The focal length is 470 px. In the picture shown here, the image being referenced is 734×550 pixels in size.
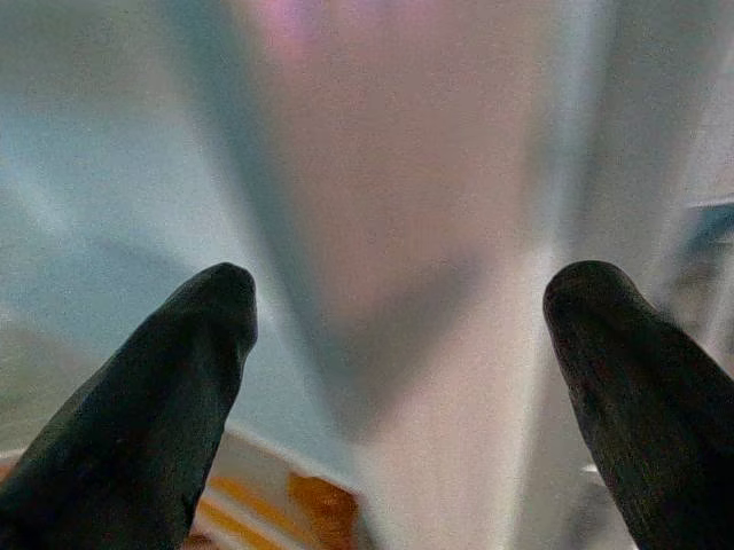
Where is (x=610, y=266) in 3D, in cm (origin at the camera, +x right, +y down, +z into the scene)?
(5.0, -0.1, 9.4)

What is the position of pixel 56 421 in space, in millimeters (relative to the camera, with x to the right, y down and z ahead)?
(-41, 20, 61)

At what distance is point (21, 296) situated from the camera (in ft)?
1.136

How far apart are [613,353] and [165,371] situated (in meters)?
0.070

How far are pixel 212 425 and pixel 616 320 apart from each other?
0.070 metres

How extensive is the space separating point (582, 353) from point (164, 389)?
0.070 m

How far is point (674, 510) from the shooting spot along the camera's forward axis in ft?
0.201

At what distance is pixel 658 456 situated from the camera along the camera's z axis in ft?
0.210

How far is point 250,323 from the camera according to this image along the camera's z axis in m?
0.090

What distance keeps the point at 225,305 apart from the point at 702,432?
7.4 centimetres

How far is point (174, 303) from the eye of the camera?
0.081 metres

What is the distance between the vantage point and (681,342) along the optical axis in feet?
0.230

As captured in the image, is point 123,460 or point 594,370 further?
point 594,370

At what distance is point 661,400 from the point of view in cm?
6.4

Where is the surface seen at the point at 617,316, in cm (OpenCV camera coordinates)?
(4.3, 0.8, 7.9)

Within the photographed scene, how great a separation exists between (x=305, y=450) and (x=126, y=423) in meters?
0.137

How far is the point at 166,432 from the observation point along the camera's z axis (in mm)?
62

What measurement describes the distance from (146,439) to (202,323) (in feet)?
0.069

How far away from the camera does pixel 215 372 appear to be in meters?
0.076
